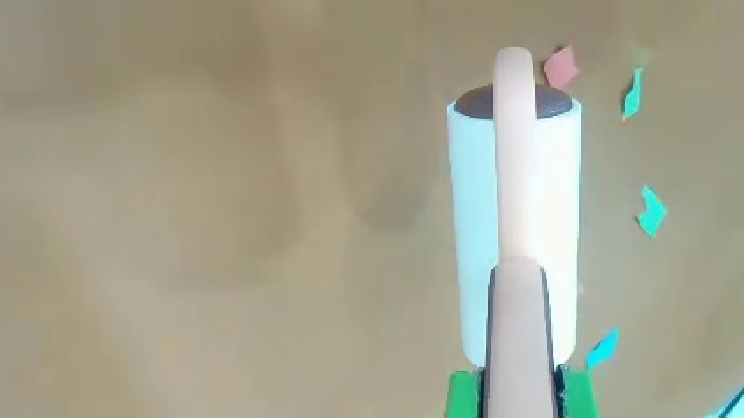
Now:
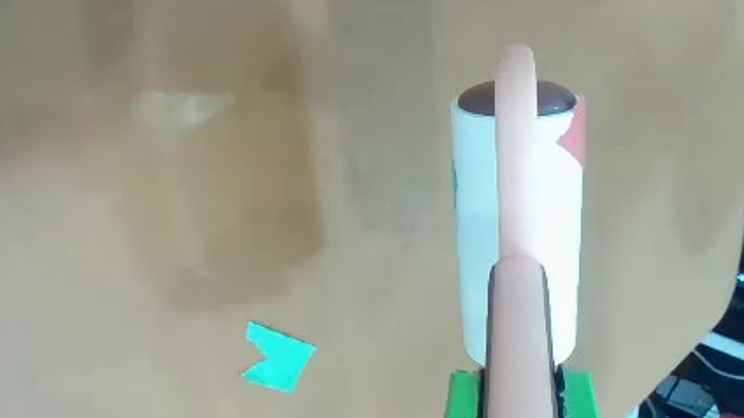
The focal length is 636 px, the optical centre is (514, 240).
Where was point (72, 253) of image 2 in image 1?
[589, 121]
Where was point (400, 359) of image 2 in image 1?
[699, 234]
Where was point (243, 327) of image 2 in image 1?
[643, 187]
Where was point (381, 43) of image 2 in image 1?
[714, 40]
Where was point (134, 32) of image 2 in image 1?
[629, 12]
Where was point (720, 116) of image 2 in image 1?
out of view
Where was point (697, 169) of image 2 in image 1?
out of view
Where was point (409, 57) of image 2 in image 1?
[724, 51]
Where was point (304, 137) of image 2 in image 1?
[682, 85]
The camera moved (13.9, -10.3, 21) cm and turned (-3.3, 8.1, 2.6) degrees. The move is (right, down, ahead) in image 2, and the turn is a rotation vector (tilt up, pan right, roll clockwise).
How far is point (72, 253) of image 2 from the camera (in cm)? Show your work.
Match in image 1: (589, 121)
Lens distortion: too large to triangulate
Estimated depth ≈ 18.2 cm
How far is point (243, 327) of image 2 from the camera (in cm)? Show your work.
Match in image 1: (643, 187)
Lens distortion: too large to triangulate
Estimated depth ≈ 24.7 cm
